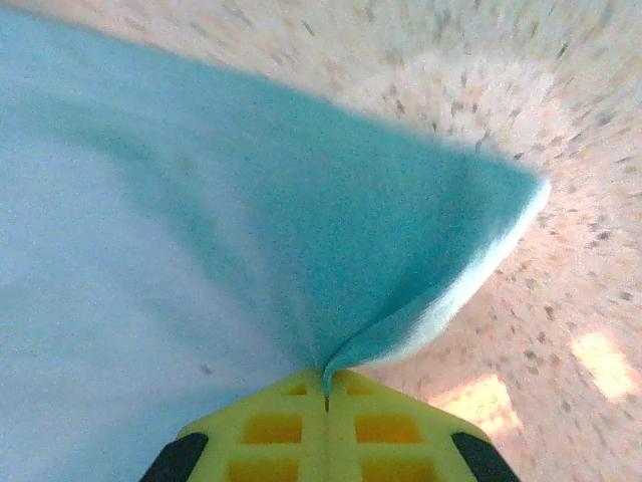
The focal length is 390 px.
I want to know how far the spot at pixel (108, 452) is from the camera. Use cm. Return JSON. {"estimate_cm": 16}
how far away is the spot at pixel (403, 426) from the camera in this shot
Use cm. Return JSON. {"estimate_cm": 7}
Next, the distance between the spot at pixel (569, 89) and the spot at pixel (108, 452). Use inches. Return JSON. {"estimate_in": 8}
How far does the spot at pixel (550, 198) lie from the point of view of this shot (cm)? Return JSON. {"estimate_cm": 12}
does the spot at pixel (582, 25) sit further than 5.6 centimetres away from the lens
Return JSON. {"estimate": true}
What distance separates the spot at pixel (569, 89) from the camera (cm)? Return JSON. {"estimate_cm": 11}
